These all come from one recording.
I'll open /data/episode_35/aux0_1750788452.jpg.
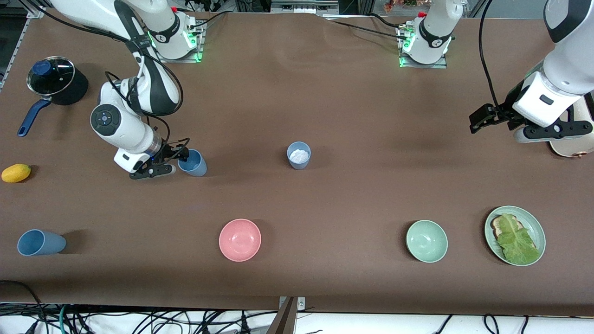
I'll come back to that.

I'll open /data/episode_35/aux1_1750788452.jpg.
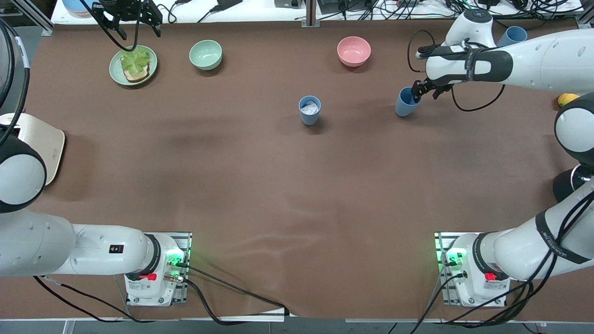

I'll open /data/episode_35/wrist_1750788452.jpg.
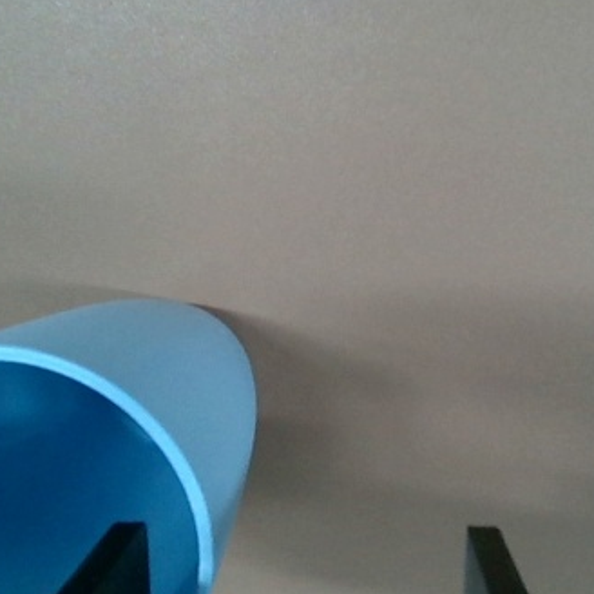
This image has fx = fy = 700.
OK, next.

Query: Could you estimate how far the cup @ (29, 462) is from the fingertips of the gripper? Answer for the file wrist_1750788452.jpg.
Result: 8.6 cm.
